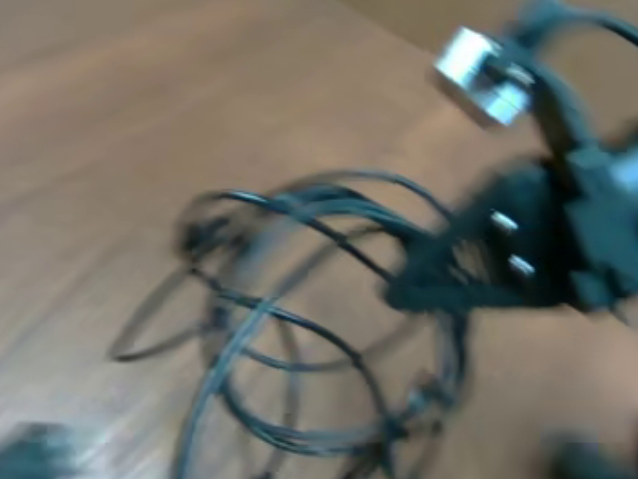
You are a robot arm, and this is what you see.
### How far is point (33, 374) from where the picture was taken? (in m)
0.430 m.

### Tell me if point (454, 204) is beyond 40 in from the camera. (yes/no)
No.

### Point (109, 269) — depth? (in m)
0.507 m.

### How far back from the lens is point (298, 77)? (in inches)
30.7 in.

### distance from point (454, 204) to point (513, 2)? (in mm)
332 mm.

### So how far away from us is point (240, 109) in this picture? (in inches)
27.6 in.

